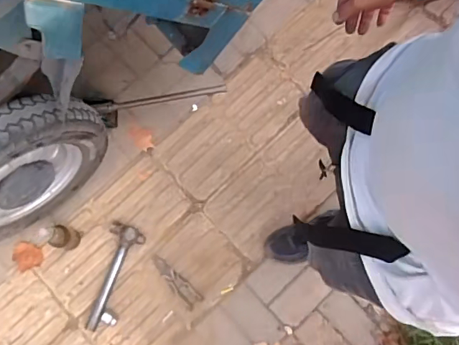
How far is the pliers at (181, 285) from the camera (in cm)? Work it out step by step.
Edge pixels: (152, 256), (196, 303)
True span across the line of sight ≈ 18.7 cm
Apparent span = √((196 − 152)² + (303 − 256)²) = 64 px
Focal length ≈ 460 px
Depth = focal length × true span ÷ apparent span = 460 × 18.7 ÷ 64 = 134.4 cm
